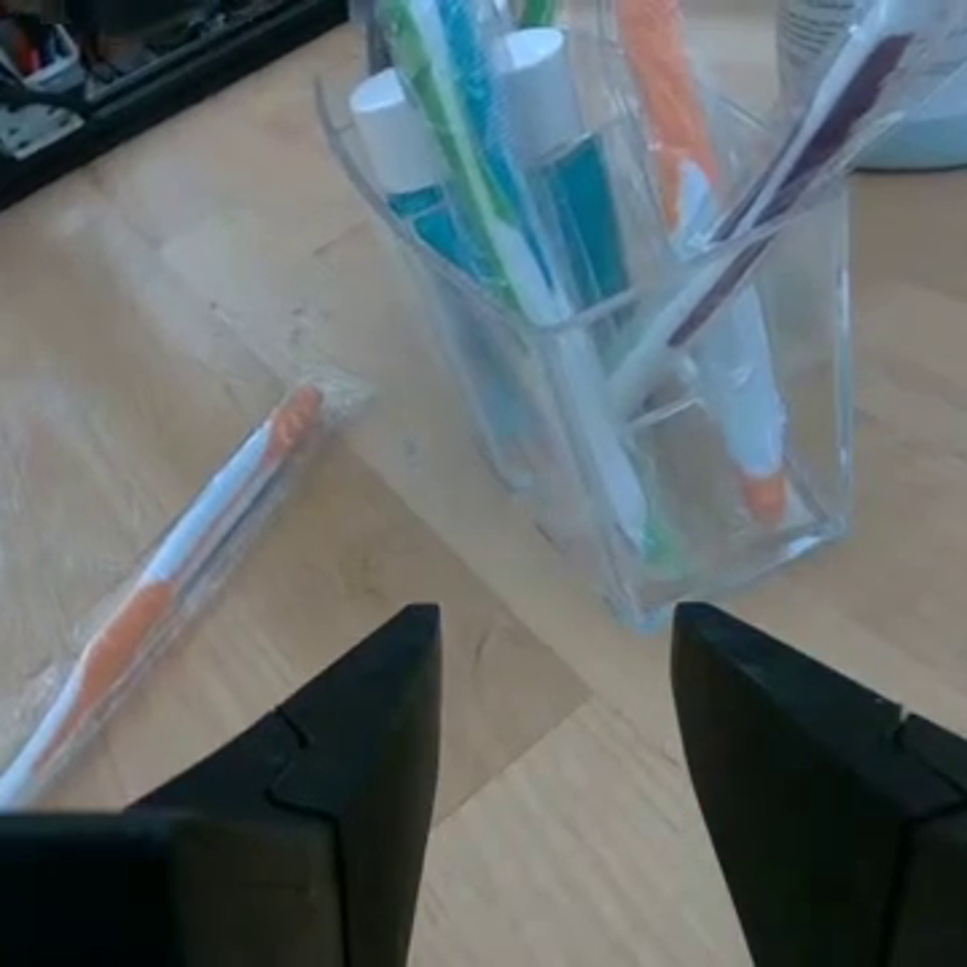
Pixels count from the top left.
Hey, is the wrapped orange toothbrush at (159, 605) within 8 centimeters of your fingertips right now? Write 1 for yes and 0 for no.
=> 0
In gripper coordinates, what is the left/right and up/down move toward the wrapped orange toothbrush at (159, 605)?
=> left by 9.2 centimeters, down by 5.2 centimeters
